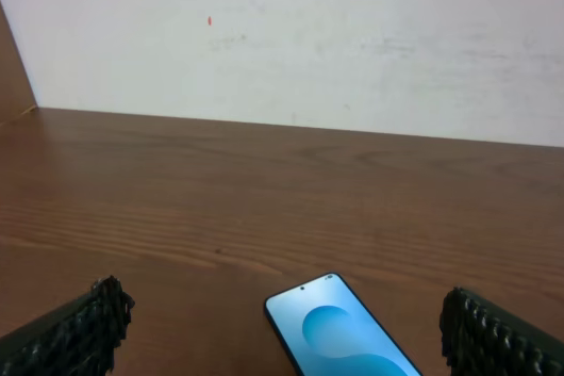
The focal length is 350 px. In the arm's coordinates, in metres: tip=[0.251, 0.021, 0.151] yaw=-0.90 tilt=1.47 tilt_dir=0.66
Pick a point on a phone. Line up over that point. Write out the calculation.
Phone: pixel (335, 339)
Spot straight below the gripper: below the picture
Error right in the picture: about 0.045 m
Error up in the picture: about 0.095 m
Picture right, in the arm's axes = (cos(yaw), sin(yaw)) = (cos(-0.90), sin(-0.90)) = (0.622, -0.783)
Picture up, in the arm's axes = (-sin(yaw), cos(yaw)) = (0.783, 0.622)
Move = error right * picture right + error up * picture up = 0.045 * (0.622, -0.783) + 0.095 * (0.783, 0.622) = (0.102, 0.024) m
Goal = tip + move = (0.251, 0.021) + (0.102, 0.024) = (0.353, 0.045) m
Distance to move = sqrt(0.102^2 + 0.024^2) = 0.105 m
Lined up before the move (within 0.02 m)? 0.105 >= 0.02, so no
